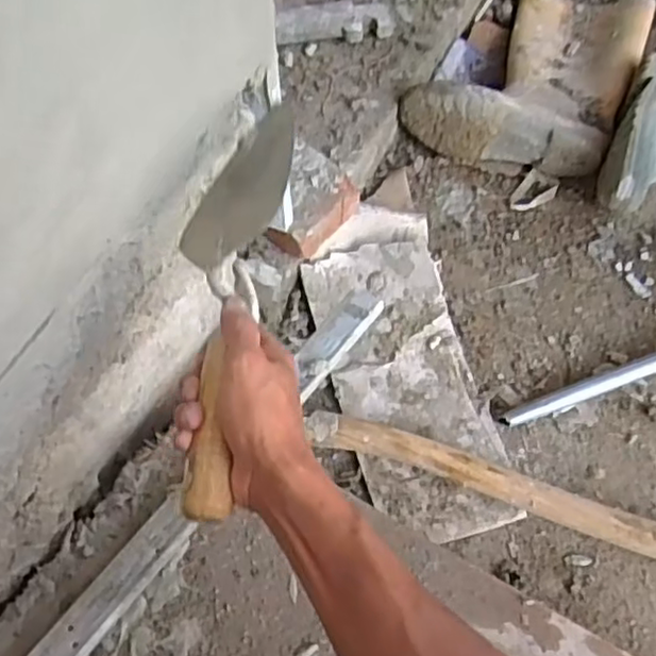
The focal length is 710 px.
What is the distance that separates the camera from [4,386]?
46.2 cm

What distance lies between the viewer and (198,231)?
1.728 feet

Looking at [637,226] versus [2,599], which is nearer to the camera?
[2,599]

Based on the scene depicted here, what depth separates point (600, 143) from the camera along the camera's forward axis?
911 mm

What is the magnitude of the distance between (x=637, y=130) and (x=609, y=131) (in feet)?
0.256

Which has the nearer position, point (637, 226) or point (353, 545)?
point (353, 545)

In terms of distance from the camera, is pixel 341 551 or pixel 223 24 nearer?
pixel 341 551

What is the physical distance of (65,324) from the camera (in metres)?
0.500

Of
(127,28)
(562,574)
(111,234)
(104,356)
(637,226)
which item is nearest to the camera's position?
(127,28)

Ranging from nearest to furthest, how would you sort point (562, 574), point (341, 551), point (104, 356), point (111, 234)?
point (341, 551), point (111, 234), point (104, 356), point (562, 574)

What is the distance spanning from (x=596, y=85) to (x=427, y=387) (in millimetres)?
492

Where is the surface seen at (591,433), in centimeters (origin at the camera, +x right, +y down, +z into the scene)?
(27.8, 11.3, 75.1)

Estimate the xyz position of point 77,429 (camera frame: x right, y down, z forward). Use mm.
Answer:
(-222, 90, 616)

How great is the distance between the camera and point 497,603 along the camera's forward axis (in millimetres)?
590

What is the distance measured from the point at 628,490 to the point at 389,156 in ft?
1.686

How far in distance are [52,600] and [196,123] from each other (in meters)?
0.422

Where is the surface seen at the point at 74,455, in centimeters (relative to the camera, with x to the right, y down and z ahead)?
(-23.1, 11.7, 63.2)

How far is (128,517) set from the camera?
638 millimetres

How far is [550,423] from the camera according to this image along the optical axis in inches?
29.92

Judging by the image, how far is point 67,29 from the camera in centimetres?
40.6

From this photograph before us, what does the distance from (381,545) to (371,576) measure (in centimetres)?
2.0

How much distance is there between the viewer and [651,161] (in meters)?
0.852
